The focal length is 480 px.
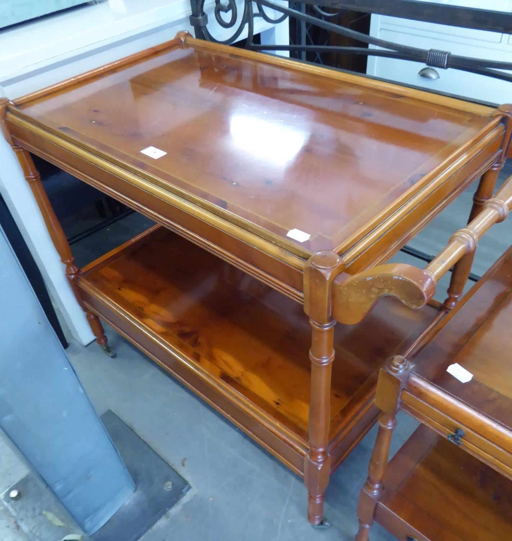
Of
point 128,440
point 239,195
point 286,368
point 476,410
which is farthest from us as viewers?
point 128,440

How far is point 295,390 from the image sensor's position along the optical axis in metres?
1.08

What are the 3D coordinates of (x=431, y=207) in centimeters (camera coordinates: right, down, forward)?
(30, -11, 81)

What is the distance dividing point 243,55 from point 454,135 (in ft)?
2.05

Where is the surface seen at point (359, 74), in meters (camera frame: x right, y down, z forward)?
(0.24, -0.46, 1.12)

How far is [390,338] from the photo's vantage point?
1170 millimetres

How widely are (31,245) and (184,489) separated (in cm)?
79

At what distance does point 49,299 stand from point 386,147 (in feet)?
3.81

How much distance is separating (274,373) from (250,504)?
34cm

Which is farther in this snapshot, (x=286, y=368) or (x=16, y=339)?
(x=286, y=368)

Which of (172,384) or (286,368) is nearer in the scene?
(286,368)

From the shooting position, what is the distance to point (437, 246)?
186 cm

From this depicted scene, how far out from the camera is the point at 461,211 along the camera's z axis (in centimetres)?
202

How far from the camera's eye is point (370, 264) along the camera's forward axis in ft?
2.37

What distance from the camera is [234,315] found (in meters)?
1.29

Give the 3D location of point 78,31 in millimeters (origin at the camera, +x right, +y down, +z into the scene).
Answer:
(-455, -611, 1228)

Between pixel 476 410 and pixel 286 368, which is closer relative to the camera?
pixel 476 410

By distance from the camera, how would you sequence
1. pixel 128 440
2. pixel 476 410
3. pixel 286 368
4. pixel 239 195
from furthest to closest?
pixel 128 440 → pixel 286 368 → pixel 239 195 → pixel 476 410

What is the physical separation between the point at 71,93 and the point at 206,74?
333 mm

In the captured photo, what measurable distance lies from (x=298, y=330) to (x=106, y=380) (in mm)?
672

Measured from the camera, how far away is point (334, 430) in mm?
967

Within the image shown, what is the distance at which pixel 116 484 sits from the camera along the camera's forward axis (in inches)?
45.2

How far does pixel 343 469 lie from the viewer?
4.07ft
